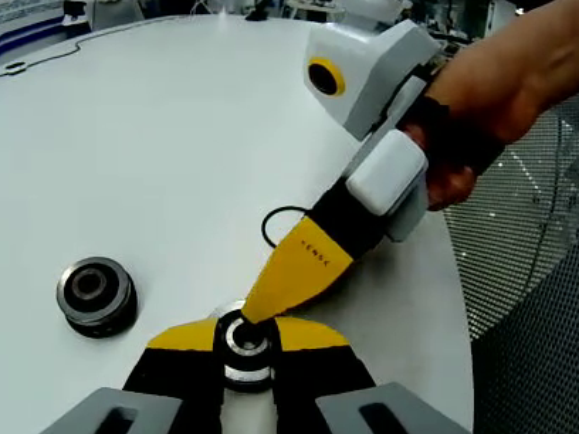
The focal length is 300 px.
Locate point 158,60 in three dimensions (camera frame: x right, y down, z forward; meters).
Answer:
(-0.260, -0.317, 0.509)

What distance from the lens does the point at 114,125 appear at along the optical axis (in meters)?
0.29

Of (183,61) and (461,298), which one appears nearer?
(461,298)

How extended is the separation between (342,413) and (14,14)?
2.59 metres

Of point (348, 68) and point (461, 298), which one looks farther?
point (461, 298)

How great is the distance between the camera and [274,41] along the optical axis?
2.377 feet

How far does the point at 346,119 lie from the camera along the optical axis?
7.23 inches

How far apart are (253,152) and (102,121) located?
0.19m

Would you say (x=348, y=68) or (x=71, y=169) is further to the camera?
(x=71, y=169)

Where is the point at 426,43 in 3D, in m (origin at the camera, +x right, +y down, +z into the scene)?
(0.081, -0.092, 0.135)

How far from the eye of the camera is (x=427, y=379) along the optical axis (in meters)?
0.13

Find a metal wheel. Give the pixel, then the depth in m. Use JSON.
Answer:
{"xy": [246, 345], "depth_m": 0.125}

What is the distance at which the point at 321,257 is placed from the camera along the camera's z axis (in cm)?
12.6

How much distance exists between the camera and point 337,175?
260 millimetres

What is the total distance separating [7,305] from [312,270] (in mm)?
178

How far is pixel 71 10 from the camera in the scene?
92.1 centimetres

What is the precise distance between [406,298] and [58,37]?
281.4 cm

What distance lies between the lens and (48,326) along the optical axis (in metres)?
0.12
